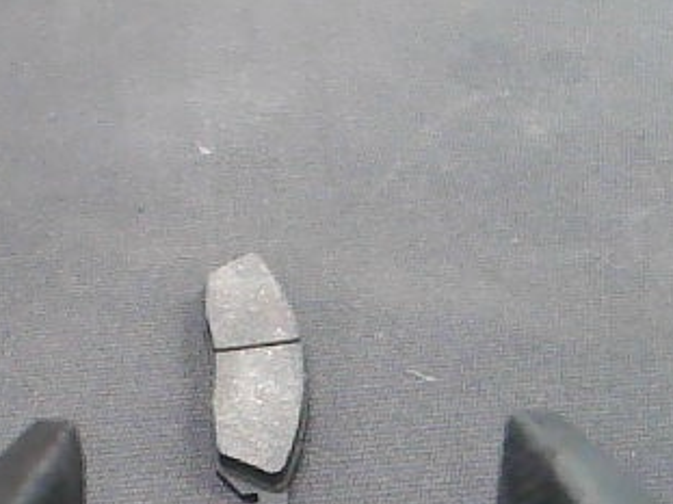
How far back from the lens is the point at [297, 40]?
=> about 545 mm
What's the as-the-crow-flies distance from the point at [124, 502] to the point at [431, 442]?
=> about 107 mm
Depth reading at the point at [431, 442]?
=> about 377 mm
